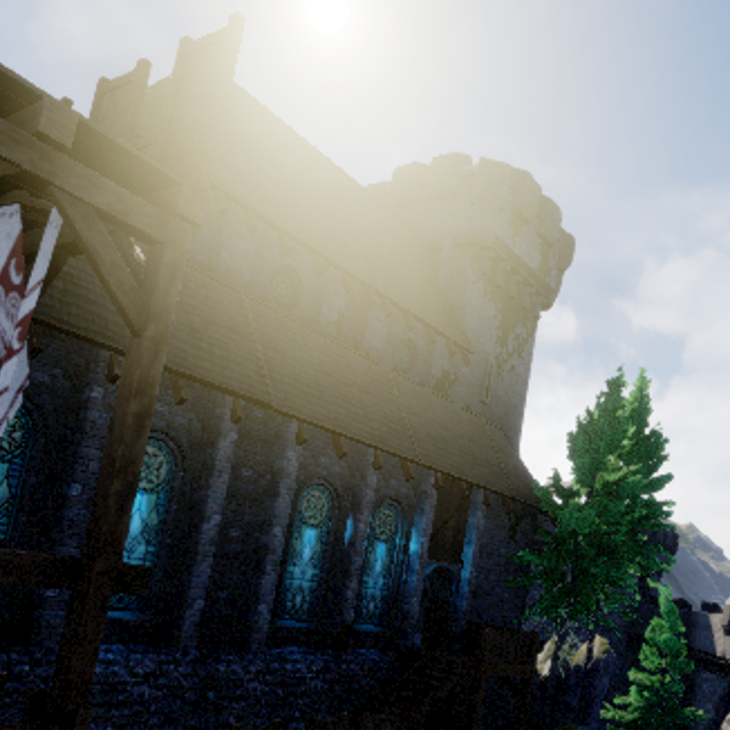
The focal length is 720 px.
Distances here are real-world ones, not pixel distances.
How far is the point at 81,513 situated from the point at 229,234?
390 inches

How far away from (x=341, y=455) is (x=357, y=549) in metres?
2.82

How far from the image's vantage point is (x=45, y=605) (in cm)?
1401

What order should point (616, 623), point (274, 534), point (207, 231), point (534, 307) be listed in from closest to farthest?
point (274, 534)
point (207, 231)
point (534, 307)
point (616, 623)

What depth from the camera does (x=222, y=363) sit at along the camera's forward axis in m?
17.8

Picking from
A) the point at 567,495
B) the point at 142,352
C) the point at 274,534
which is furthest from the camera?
the point at 567,495

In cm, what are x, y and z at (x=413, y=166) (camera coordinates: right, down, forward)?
(243, -861, 3447)

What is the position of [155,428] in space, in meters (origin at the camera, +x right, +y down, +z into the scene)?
(-4.39, 1.51, 16.38)

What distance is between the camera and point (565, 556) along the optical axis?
2451 cm

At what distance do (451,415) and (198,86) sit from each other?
18.1 metres

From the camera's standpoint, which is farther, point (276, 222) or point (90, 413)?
point (276, 222)

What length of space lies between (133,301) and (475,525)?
18.4 metres

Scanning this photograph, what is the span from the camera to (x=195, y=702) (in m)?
15.8

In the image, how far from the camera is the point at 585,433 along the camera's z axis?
86.7ft

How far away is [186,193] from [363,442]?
12.4 meters

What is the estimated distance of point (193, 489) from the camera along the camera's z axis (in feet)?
55.8

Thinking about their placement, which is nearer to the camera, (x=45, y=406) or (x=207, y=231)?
(x=45, y=406)

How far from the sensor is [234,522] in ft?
58.1

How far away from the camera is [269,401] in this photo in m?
18.2

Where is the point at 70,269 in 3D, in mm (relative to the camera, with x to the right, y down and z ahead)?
(-5676, -1688, 15985)

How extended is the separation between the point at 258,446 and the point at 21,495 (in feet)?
18.1

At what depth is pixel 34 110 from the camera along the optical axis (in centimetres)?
800

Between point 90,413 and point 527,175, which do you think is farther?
point 527,175
